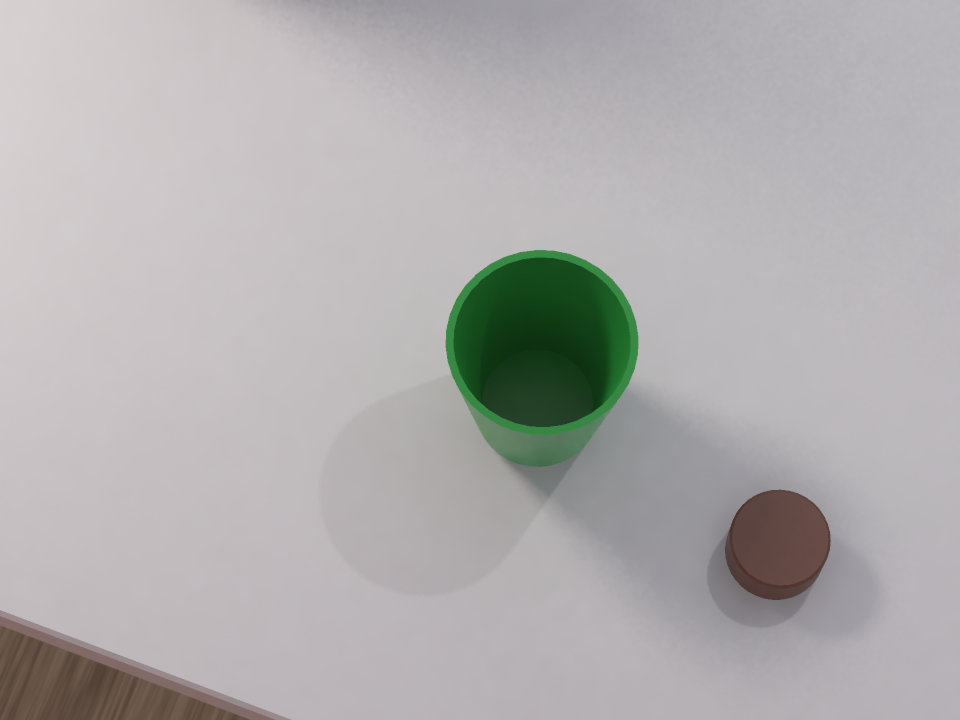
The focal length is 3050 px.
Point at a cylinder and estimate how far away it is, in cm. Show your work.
Position in the image: (777, 544)
Edge pixels: (752, 593), (801, 495)
Size in pixels = sqrt((801 - 752)**2 + (593 - 495)**2) = 110 px
Real size ~ 4.3 cm
Distance from the camera = focal length * real size / size in pixels = 3050 * 4.3 / 110 = 119.2 cm
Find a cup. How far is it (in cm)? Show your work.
Position in the image: (541, 353)
Edge pixels: (500, 259), (590, 438)
Size in pixels = sqrt((590 - 500)**2 + (438 - 259)**2) = 200 px
Real size ~ 7.9 cm
Distance from the camera = focal length * real size / size in pixels = 3050 * 7.9 / 200 = 120.5 cm
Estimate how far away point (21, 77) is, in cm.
127.7
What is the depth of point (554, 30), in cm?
128.4
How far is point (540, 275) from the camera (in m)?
1.17
